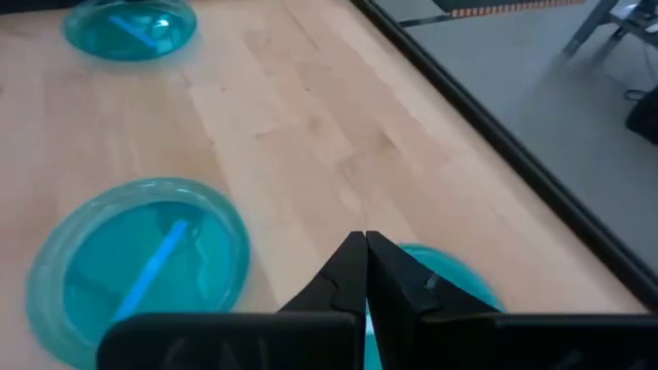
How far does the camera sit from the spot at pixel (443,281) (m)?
0.072 m

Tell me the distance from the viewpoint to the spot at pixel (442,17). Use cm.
250.6 cm

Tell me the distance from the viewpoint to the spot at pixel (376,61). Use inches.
18.5 in

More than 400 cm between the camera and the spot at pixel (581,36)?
No

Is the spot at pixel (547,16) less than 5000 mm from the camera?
Yes

